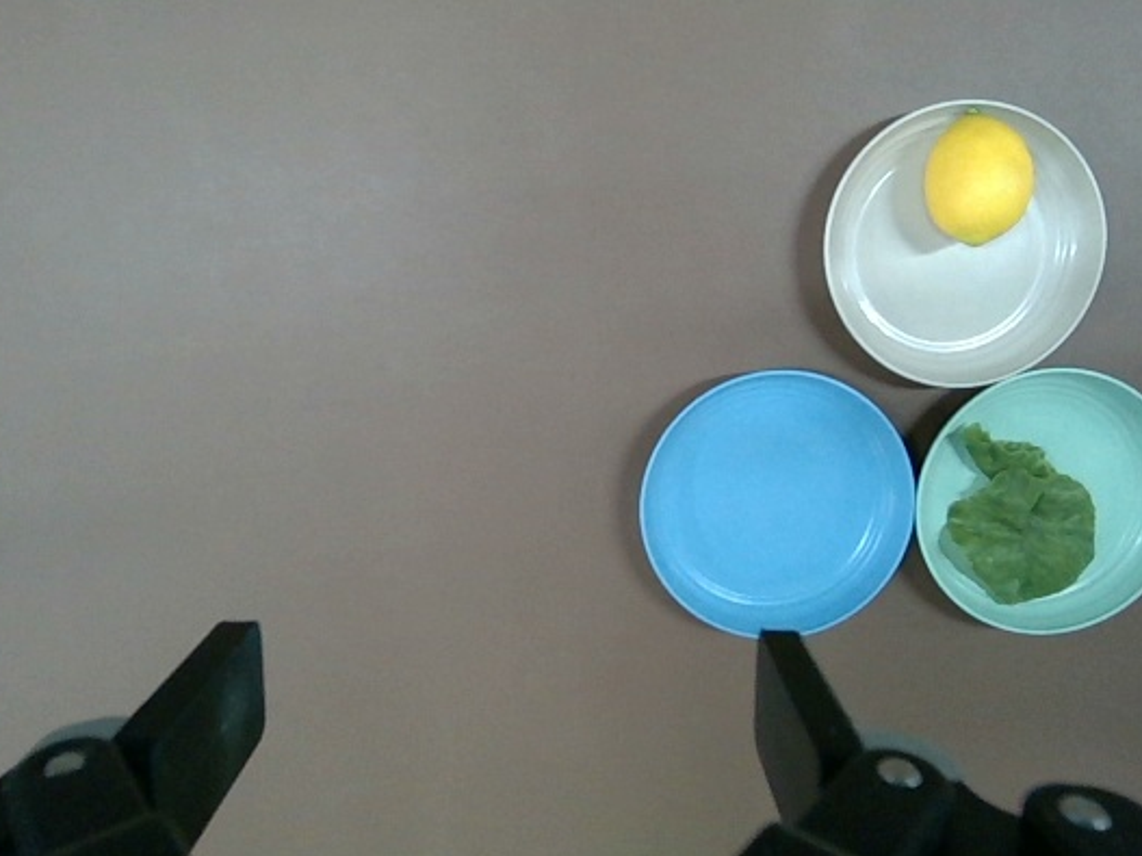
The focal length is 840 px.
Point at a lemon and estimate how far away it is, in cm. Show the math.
Location: (978, 180)
Edge pixels: (938, 141), (1018, 220)
Size in pixels = √((1018 − 938)² + (220 − 141)²) = 112 px
Physical size ≈ 7.2 cm
Distance = focal length × physical size / size in pixels = 840 × 7.2 / 112 = 54.0 cm
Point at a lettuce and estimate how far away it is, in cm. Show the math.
Location: (1021, 521)
Edge pixels: (1012, 602), (1026, 442)
Size in pixels = √((1026 − 1012)² + (602 − 442)²) = 161 px
Physical size ≈ 11.9 cm
Distance = focal length × physical size / size in pixels = 840 × 11.9 / 161 = 62.1 cm
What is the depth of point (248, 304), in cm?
60.5
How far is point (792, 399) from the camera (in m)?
0.603
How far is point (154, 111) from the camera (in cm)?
58.9
